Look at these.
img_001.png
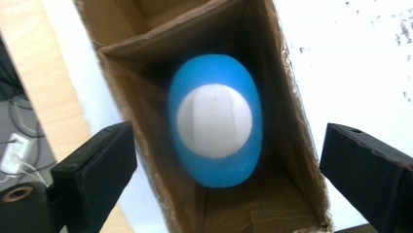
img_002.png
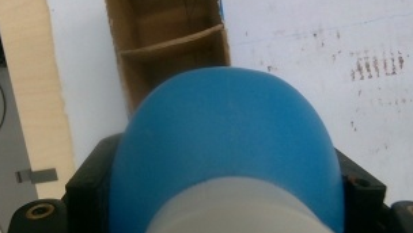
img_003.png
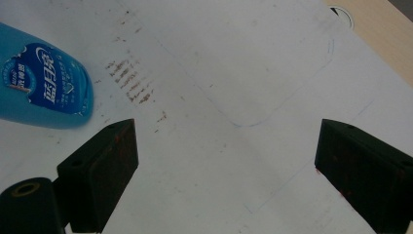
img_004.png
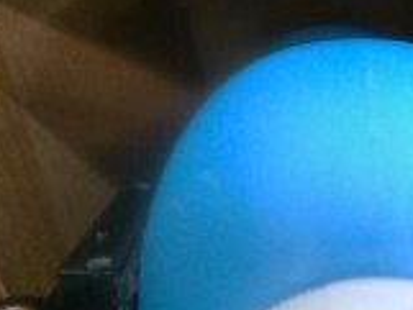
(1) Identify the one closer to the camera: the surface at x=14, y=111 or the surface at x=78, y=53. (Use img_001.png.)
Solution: the surface at x=78, y=53
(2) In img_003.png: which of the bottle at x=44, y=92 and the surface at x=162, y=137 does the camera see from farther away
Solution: the surface at x=162, y=137
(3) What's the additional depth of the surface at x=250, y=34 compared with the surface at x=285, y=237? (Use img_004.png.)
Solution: 17.2 centimeters
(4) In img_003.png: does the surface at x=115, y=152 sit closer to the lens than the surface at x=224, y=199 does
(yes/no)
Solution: yes
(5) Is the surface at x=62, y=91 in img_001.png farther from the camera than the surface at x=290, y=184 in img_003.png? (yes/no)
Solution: yes
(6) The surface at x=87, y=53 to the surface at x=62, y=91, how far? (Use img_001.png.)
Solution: 7.2 centimeters
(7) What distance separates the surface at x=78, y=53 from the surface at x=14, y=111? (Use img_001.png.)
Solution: 104.2 centimeters
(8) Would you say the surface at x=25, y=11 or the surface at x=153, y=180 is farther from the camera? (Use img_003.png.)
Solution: the surface at x=25, y=11
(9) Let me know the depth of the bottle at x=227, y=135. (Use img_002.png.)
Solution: 7.4 centimeters
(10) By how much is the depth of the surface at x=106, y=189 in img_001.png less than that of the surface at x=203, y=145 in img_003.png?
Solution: 20.6 centimeters
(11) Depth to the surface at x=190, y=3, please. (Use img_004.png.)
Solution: 24.0 centimeters
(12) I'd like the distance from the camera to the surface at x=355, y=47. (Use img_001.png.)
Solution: 29.7 centimeters
